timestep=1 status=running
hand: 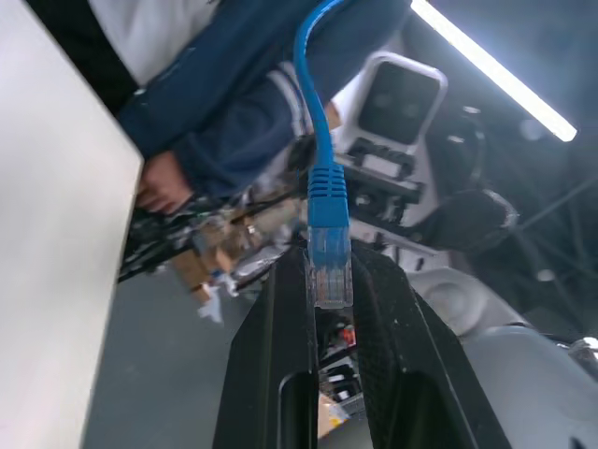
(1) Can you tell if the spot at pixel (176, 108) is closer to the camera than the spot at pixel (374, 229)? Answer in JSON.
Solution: {"value": false}
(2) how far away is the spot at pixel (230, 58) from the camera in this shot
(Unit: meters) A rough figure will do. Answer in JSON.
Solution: {"value_m": 0.56}
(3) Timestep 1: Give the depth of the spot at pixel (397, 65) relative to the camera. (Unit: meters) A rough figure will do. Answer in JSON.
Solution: {"value_m": 0.20}
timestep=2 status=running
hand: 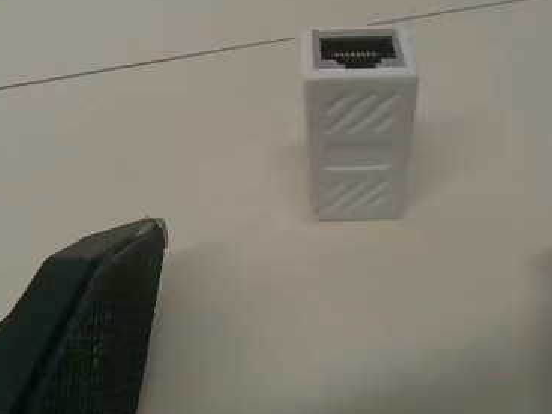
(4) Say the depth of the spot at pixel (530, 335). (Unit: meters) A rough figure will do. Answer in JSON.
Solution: {"value_m": 0.10}
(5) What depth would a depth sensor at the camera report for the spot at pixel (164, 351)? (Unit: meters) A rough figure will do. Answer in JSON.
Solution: {"value_m": 0.10}
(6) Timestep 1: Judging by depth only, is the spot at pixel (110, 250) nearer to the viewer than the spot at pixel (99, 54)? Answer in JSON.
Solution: {"value": true}
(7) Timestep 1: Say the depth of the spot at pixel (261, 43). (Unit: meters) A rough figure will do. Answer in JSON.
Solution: {"value_m": 0.56}
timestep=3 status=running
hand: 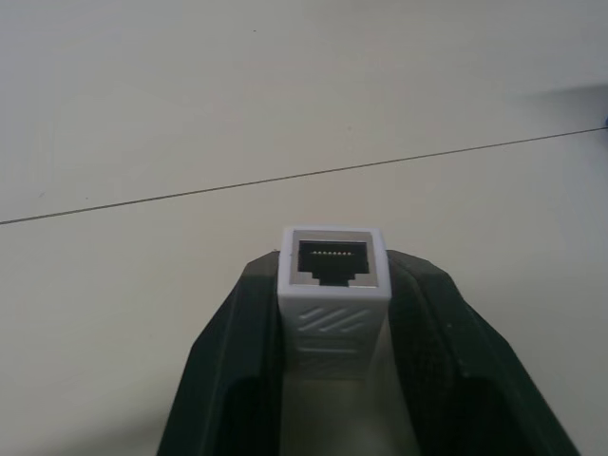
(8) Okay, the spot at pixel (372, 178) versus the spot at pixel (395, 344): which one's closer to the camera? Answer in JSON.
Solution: {"value": "spot at pixel (395, 344)"}
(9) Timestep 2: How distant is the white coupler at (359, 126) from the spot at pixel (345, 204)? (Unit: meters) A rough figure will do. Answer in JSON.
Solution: {"value_m": 0.02}
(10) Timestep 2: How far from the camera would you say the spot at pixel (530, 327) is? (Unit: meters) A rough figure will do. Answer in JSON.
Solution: {"value_m": 0.10}
